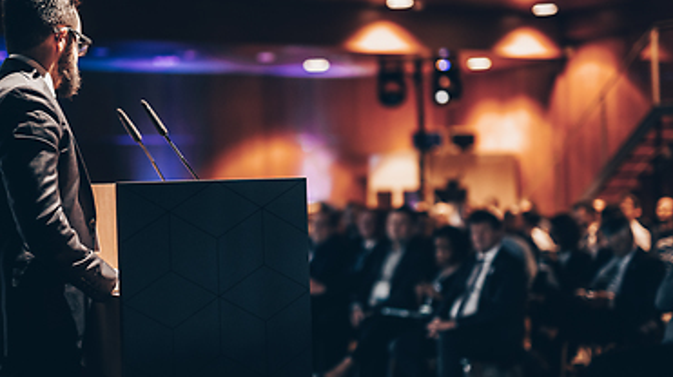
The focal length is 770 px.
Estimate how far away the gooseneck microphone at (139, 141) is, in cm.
180.1
